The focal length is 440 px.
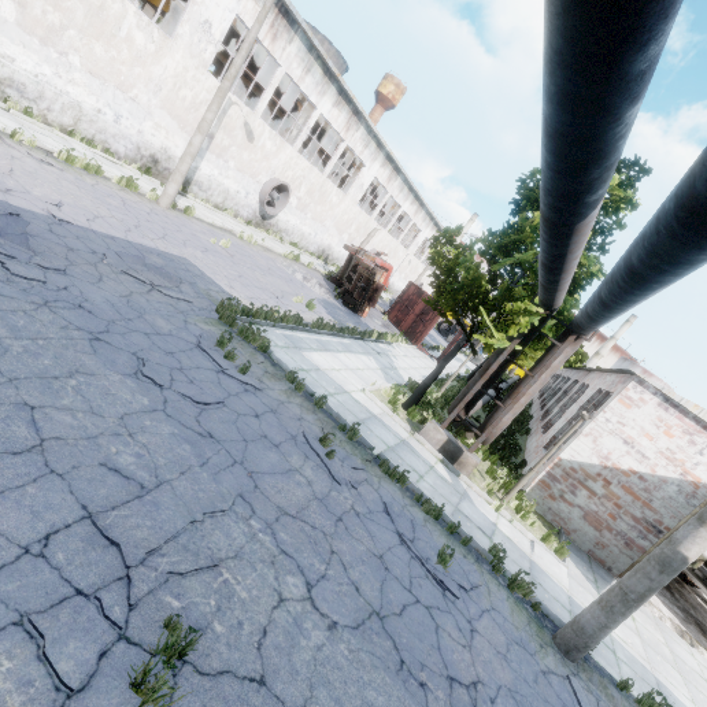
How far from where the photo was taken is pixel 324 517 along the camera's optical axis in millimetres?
6415

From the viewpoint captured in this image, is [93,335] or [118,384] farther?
[93,335]

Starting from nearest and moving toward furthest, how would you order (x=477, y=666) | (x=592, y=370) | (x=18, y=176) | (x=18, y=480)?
(x=18, y=480) < (x=477, y=666) < (x=18, y=176) < (x=592, y=370)

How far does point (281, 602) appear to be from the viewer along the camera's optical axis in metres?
4.59

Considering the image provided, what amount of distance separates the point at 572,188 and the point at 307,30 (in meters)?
24.1

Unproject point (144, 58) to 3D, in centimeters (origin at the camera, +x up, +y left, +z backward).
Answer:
(1180, 841, -1790)

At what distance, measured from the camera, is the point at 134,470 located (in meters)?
4.88

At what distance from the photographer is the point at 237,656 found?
12.4ft

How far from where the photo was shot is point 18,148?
12193 millimetres

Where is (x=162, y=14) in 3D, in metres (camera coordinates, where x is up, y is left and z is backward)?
(25.82, 14.66, -34.30)

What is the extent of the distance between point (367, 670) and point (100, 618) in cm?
280

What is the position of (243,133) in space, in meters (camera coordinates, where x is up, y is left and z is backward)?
(11.69, 5.93, -23.83)

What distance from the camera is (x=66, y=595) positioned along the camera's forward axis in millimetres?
3328

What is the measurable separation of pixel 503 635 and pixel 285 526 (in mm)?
4002

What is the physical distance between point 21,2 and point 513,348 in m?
18.7

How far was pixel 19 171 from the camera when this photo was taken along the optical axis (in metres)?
10.8

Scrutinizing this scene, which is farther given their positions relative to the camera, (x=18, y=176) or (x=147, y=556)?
(x=18, y=176)

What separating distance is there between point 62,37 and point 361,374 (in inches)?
618

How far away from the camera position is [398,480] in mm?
9145

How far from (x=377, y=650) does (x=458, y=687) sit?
1.23 m

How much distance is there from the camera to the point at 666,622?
12324 mm

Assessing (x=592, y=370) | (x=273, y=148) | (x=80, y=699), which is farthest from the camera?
(x=273, y=148)

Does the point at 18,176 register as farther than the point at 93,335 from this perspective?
Yes
